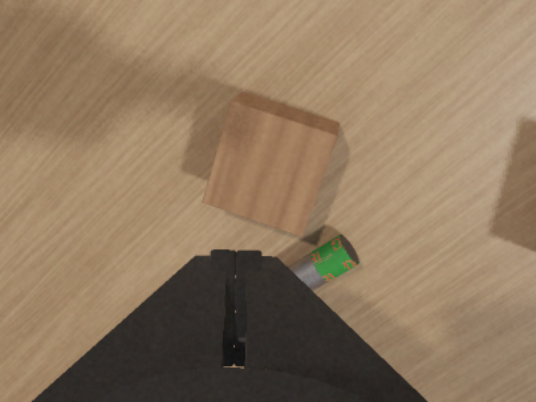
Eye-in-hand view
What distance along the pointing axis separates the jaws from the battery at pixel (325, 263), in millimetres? 75 millimetres more.
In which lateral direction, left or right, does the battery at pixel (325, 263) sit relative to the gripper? Right, as far as I can tell.
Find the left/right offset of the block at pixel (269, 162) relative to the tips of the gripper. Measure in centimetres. Approximately 1.2 centimetres right.
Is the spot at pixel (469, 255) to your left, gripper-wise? Nope
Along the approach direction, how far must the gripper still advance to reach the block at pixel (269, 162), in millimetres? About 76 millimetres, forward only.
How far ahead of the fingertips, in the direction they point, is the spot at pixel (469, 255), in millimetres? Around 77 millimetres forward.
